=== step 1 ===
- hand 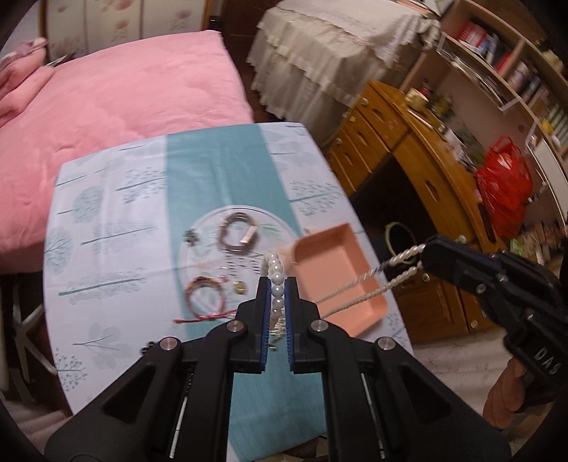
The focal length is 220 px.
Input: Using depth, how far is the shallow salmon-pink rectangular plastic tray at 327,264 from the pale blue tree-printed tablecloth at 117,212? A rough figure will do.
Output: roughly 395 mm
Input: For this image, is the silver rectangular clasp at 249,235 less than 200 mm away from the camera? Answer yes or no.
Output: no
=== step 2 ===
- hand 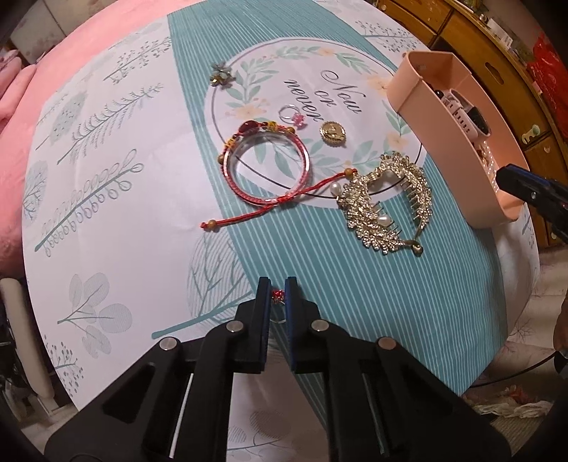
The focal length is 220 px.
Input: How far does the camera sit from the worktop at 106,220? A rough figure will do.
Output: roughly 136 mm
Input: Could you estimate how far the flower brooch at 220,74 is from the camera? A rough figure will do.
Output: roughly 151 mm
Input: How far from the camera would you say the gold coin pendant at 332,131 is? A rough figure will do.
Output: roughly 147 mm
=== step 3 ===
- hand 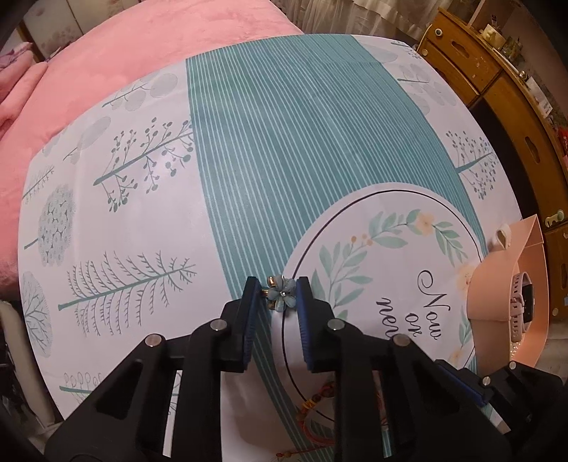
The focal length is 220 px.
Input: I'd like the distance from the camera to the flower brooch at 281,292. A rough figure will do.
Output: roughly 125 mm
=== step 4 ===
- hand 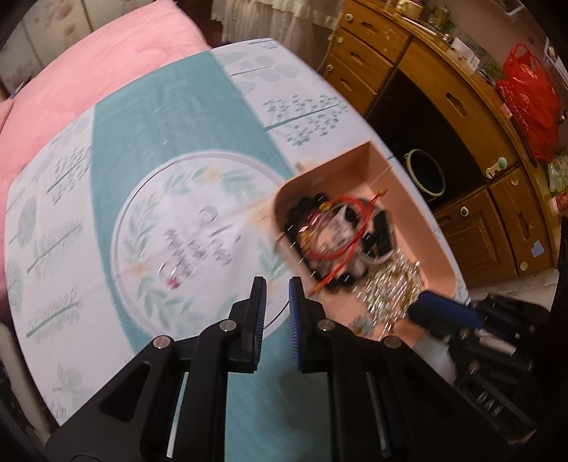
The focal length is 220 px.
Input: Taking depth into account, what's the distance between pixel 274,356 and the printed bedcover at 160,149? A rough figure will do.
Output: roughly 249 mm
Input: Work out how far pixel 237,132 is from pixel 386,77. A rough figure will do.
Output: roughly 742 mm
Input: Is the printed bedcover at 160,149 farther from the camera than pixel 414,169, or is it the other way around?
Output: pixel 414,169
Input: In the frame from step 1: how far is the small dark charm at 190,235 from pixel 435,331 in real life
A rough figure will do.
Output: roughly 1044 mm
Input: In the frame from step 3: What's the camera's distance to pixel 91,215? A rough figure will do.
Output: roughly 135 mm
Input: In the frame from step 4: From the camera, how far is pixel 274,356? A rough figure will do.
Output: roughly 168 mm
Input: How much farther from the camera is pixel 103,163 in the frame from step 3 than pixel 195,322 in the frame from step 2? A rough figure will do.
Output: 23 mm
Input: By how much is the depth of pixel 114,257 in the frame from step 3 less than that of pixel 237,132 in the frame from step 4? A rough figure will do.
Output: 106 mm
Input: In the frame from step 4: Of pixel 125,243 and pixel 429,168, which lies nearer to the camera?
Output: pixel 125,243
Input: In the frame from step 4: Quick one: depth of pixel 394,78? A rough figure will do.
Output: roughly 601 mm
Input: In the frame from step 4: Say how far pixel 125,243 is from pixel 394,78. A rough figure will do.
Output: roughly 920 mm
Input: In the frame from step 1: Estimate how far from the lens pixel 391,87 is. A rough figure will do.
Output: roughly 888 mm
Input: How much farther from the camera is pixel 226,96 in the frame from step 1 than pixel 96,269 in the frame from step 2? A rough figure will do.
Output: 625 mm
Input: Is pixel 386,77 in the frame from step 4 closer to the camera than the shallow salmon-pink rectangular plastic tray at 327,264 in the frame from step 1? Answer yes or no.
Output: no
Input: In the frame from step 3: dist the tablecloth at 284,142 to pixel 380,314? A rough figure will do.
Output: roughly 140 mm
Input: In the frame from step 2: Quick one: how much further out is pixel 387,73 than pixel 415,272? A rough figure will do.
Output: roughly 38 mm
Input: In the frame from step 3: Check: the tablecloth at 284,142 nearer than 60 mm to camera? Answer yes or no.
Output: no
